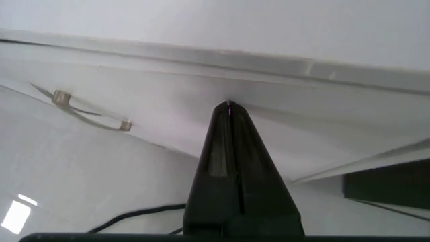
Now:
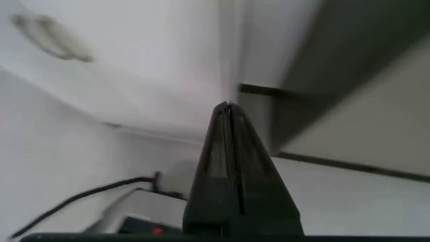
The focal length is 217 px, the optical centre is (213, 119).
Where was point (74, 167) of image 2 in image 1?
[124, 185]
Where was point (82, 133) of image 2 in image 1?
[133, 149]
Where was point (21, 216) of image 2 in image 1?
[76, 227]
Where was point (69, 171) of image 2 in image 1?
[119, 188]
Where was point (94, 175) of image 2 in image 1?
[142, 195]
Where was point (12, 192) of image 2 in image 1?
[70, 202]
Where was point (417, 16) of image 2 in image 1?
out of view
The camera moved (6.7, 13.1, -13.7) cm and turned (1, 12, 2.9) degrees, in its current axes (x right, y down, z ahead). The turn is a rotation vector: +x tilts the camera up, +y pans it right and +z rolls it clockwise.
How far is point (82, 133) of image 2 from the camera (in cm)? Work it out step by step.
Match in image 1: (133, 149)
Lens distortion: small
With the camera's turn undone = (133, 149) rotated by (-1, -12, -2.9) degrees = (78, 162)
Shift in y = 162 − 133 = 29 px
Pixels from centre = 162 − 119 = 43 px
Depth = (focal length × move down − pixels from centre × move ahead) / shift = (217 × 13.1 − 43 × (-13.7)) / 29 = (2842.7 − (-589.1)) / 29 = 3431.8 / 29 = 118.3 cm
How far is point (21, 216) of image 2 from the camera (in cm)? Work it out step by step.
Match in image 1: (76, 227)
Lens distortion: too large to triangulate
Depth by eye ≈ 105.7 cm
